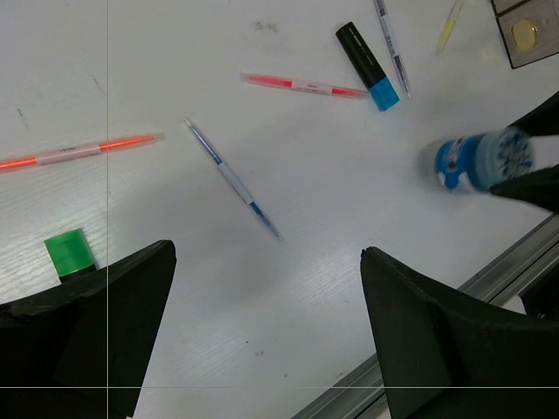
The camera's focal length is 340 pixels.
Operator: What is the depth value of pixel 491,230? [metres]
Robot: 0.480 m
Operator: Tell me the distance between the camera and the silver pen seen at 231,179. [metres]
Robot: 0.336 m
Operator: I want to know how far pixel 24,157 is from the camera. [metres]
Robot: 0.275 m
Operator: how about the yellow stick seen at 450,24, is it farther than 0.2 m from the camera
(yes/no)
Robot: yes
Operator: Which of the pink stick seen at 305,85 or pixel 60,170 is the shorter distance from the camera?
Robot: pixel 60,170
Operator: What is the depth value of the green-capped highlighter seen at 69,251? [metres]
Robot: 0.275 m
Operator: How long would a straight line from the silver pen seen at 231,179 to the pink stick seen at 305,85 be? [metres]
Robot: 0.130 m
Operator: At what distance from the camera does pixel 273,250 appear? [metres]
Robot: 0.356 m
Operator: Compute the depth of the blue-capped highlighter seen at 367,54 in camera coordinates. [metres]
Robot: 0.384 m
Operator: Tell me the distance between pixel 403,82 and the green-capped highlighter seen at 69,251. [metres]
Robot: 0.401 m
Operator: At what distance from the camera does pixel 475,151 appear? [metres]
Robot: 0.344 m
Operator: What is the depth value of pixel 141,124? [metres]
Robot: 0.308 m
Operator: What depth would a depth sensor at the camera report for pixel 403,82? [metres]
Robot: 0.419 m
